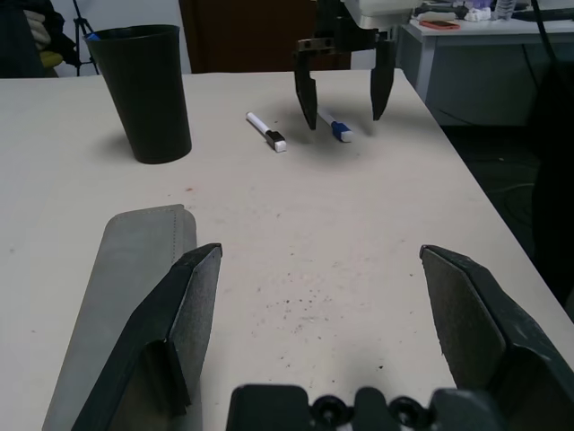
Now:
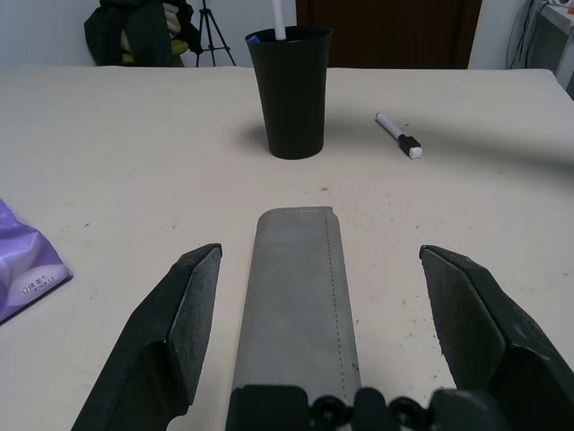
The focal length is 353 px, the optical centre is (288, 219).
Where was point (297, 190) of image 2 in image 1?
[160, 194]
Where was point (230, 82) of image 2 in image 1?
[98, 91]
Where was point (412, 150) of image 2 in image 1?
[277, 144]
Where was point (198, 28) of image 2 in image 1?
[74, 39]
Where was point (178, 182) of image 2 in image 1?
[24, 200]
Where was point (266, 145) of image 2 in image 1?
[131, 152]
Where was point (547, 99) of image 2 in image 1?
[398, 93]
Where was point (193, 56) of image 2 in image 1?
[71, 68]
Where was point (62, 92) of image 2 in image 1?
out of view
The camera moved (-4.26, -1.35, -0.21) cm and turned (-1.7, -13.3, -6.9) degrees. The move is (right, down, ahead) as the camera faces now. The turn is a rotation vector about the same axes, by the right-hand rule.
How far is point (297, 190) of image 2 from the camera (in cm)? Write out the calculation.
Match in image 1: (160, 194)
Lens distortion: small
Corrected for the turn = (160, 194) rotated by (1.7, 13.3, 6.9) degrees = (251, 175)
Shift in x = 251 − 297 = -46 px
Pixels from centre = 251 − 288 = -37 px
Depth = (focal length × move right − pixels from centre × move ahead) ÷ shift = (353 × (-4.26) − (-37) × (-0.21)) ÷ (-46) = (-1503.78 − 7.77) ÷ (-46) = -1511.55 ÷ (-46) = 32.9 cm
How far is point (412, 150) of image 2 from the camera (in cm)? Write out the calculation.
Match in image 1: (277, 144)
Lens distortion: small
Corrected for the turn = (277, 144) rotated by (1.7, 13.3, 6.9) degrees = (370, 135)
Shift in x = 370 − 412 = -42 px
Pixels from centre = 370 − 288 = 82 px
Depth = (focal length × move right − pixels from centre × move ahead) ÷ shift = (353 × (-4.26) − 82 × (-0.21)) ÷ (-42) = (-1503.78 − (-17.22)) ÷ (-42) = -1486.56 ÷ (-42) = 35.4 cm
